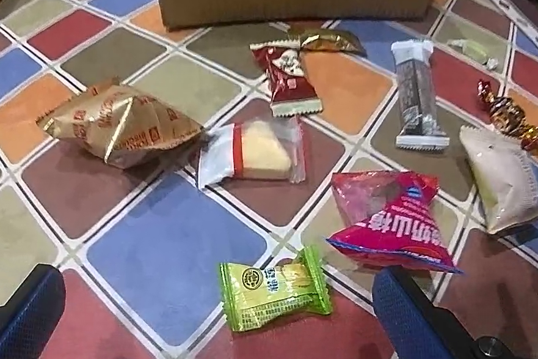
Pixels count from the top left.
### What's the camera depth reading for the green candy packet located at (258,295), in metres? Answer in JSON.
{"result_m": 0.147}

### The white packet located at (265,149) length, in metres? Answer in JSON.
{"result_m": 0.056}

### Depth reading at the white packet located at (265,149), in metres? Answer in JSON.
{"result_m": 0.194}

